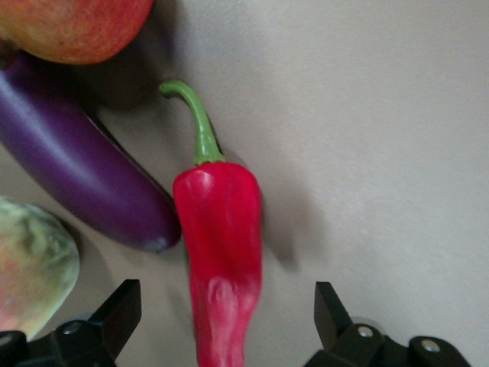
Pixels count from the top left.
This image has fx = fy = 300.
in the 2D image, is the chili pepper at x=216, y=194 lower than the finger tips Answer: No.
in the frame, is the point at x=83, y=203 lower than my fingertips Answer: No.
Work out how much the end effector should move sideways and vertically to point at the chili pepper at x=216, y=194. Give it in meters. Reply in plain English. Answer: Shift it 0.003 meters left and 0.061 meters up.
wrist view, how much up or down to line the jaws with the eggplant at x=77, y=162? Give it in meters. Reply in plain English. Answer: 0.076 meters up in the wrist view.
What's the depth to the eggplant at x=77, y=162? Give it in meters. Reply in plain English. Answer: The eggplant at x=77, y=162 sits about 0.135 meters away.
